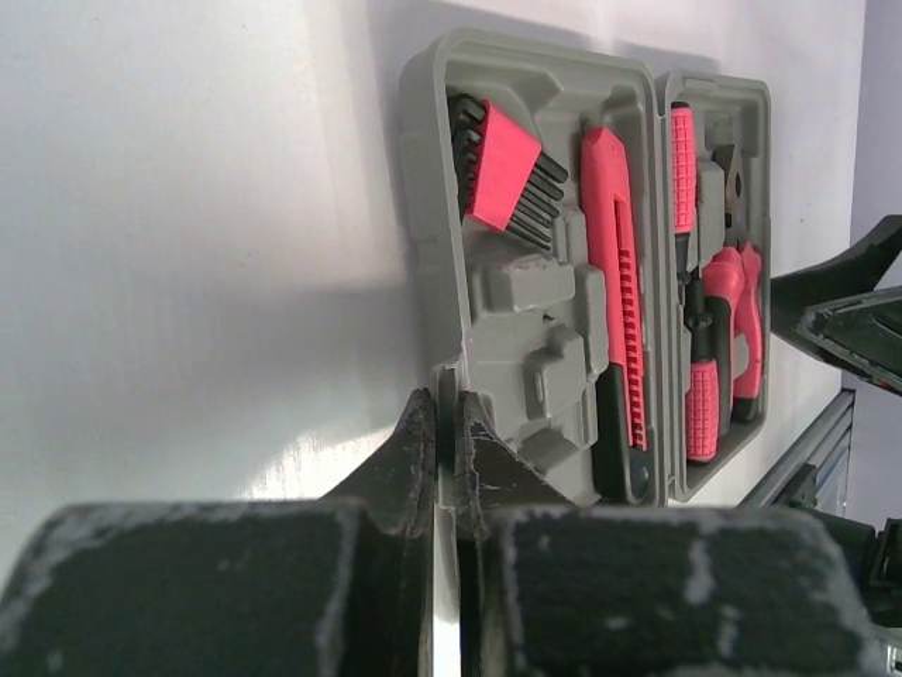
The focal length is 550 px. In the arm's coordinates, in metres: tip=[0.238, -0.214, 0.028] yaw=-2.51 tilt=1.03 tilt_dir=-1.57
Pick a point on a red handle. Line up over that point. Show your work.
Red handle: at (702, 398)
Where the gripper would land: (398, 396)
Gap right in the picture ≈ 0.171 m
Gap up in the picture ≈ -0.025 m
Picture right, in the arm's axes = (cos(yaw), sin(yaw)) = (cos(-2.51), sin(-2.51)) = (-0.807, -0.590)
Picture up, in the arm's axes = (-sin(yaw), cos(yaw)) = (0.590, -0.807)
Move = gap right * picture right + gap up * picture up = 0.171 * (-0.807, -0.590) + (-0.025) * (0.590, -0.807) = (-0.153, -0.081) m
New position = tip + move = (0.238, -0.214) + (-0.153, -0.081) = (0.085, -0.295) m
Length of the move = sqrt((-0.153)^2 + (-0.081)^2) = 0.173 m
Already lined up (within 0.02 m)? 0.173 >= 0.02, so no
